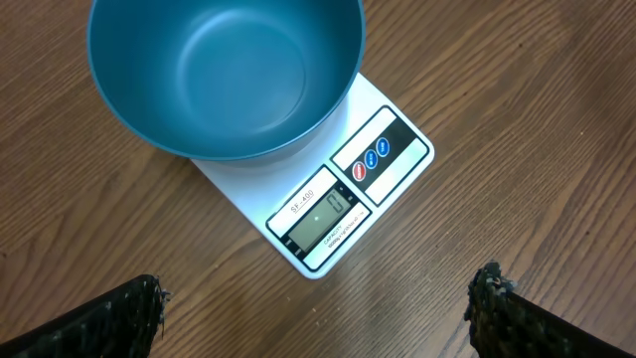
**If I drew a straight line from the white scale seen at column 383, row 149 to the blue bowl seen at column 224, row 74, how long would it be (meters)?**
0.142 meters

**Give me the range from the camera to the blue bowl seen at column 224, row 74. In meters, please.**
I'd estimate 0.256 meters.

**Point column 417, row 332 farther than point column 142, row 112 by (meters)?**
I'd say 0.052 meters.

